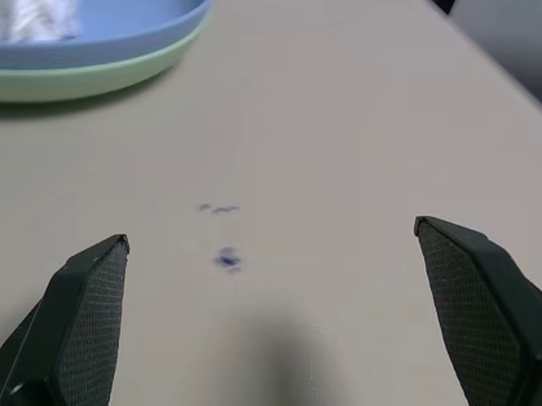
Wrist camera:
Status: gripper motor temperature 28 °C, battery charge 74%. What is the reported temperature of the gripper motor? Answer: The reported gripper motor temperature is 28 °C.
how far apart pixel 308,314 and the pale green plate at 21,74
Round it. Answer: roughly 14 cm
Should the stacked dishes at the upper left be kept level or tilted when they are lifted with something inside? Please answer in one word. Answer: Level
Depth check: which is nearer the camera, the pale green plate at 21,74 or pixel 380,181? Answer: the pale green plate at 21,74
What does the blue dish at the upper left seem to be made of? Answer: The blue dish seems to be made of plastic.
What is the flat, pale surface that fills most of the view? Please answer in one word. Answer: Table
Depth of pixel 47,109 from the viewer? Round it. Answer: roughly 21 cm
